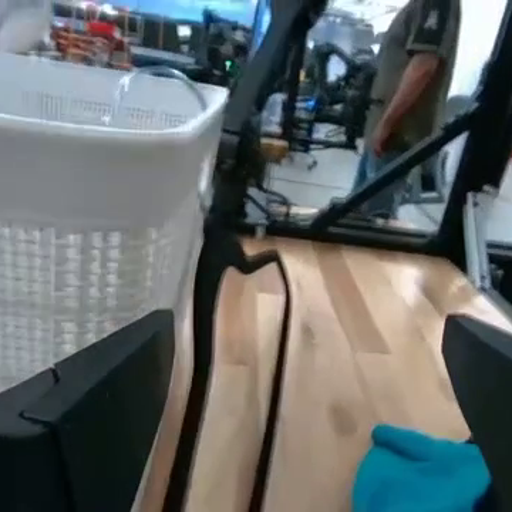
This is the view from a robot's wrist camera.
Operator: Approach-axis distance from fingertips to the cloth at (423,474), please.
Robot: Approximately 12.4 centimetres.
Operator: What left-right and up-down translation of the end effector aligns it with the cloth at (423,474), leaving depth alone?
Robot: Right by 8.4 centimetres, down by 16.5 centimetres.
